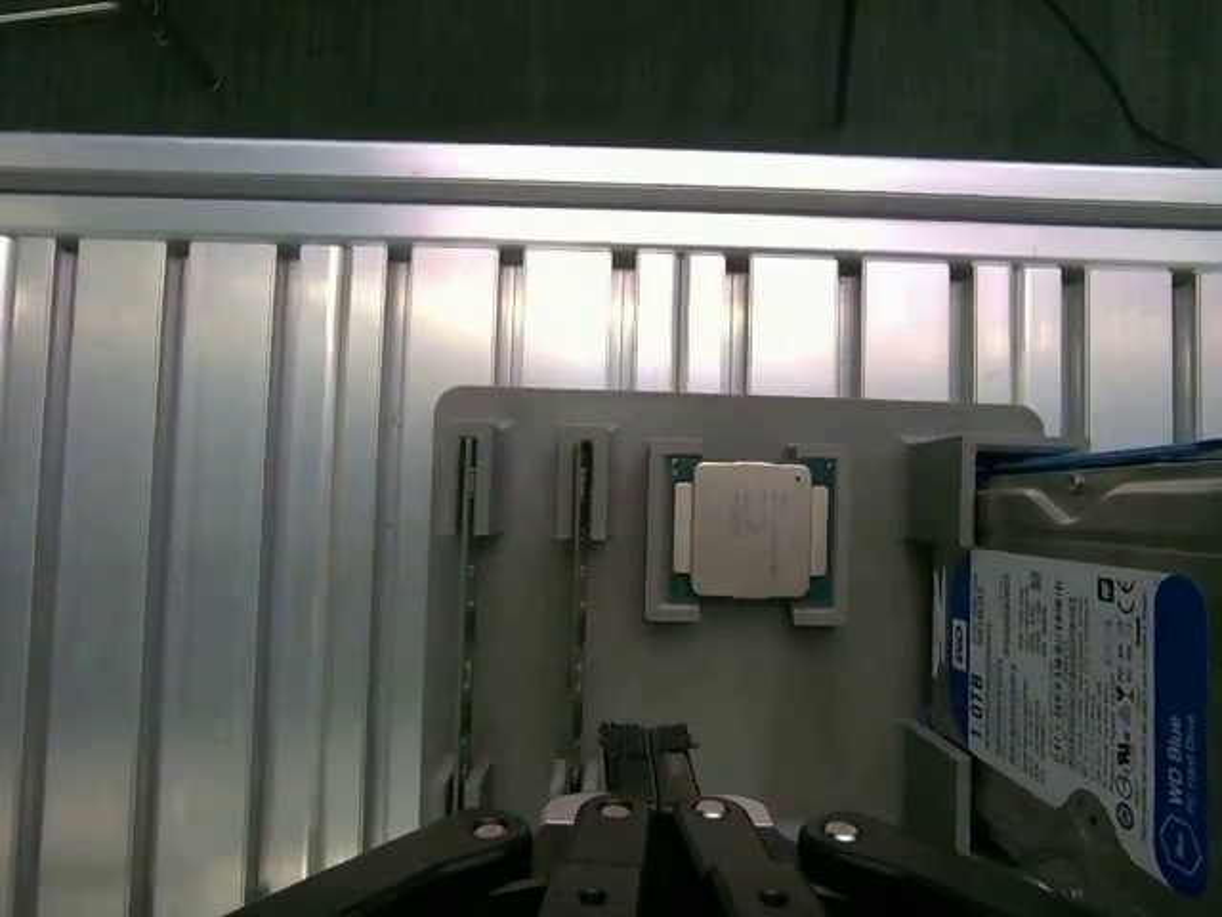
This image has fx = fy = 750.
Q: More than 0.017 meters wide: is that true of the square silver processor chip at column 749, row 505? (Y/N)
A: Y
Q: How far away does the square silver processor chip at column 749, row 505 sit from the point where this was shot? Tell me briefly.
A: Depth: 0.238 meters.
